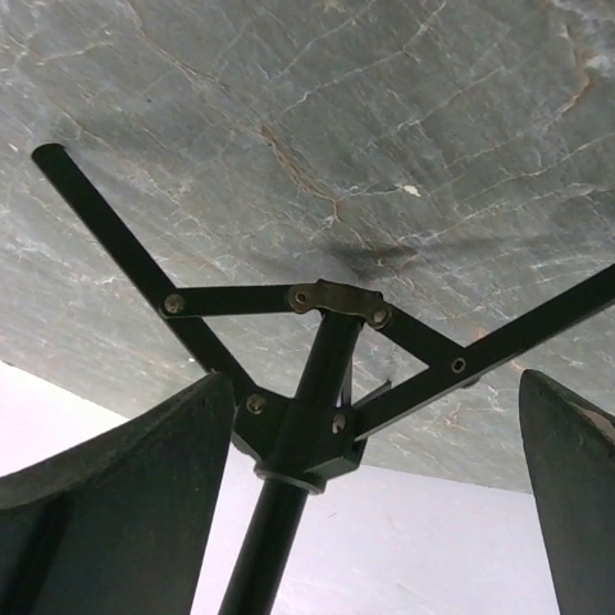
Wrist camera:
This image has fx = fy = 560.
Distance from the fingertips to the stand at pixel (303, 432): 1.2 in.
